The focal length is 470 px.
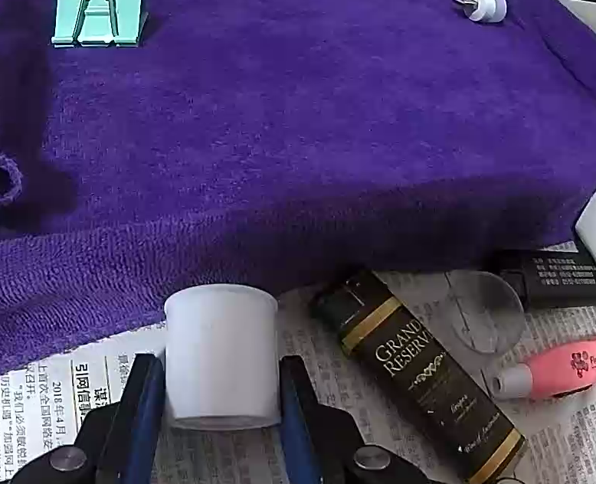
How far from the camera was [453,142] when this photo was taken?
0.621ft

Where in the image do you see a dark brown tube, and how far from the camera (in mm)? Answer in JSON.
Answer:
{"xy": [424, 377], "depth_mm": 126}

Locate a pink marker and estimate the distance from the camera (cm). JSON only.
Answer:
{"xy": [570, 362], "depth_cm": 13.4}

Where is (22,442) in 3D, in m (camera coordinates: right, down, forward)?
(-0.072, 0.055, 0.103)

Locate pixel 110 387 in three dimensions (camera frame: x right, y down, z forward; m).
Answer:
(-0.050, 0.040, 0.117)

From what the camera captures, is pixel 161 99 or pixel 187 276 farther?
pixel 161 99

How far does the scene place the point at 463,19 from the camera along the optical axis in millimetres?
261

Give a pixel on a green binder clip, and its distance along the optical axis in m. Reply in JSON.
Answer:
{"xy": [99, 17], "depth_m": 0.182}

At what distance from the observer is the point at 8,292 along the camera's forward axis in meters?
0.09

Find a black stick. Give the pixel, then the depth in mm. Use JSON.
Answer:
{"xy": [570, 270], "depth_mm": 156}

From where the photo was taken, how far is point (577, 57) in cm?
24.2

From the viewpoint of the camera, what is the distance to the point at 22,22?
16.8 centimetres

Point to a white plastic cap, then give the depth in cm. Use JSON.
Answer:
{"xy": [221, 358], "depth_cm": 10.2}

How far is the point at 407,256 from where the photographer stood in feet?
0.46

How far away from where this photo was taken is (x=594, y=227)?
159 millimetres

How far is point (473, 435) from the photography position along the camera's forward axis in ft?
0.39

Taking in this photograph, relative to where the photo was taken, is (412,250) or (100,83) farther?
(100,83)

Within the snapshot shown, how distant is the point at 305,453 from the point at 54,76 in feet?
0.59

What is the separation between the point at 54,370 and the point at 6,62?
0.12 metres

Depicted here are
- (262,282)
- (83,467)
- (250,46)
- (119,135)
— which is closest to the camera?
(83,467)

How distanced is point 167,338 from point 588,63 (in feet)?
0.93

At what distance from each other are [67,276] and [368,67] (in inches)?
6.59

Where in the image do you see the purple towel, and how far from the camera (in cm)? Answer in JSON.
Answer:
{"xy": [302, 117], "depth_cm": 18.1}
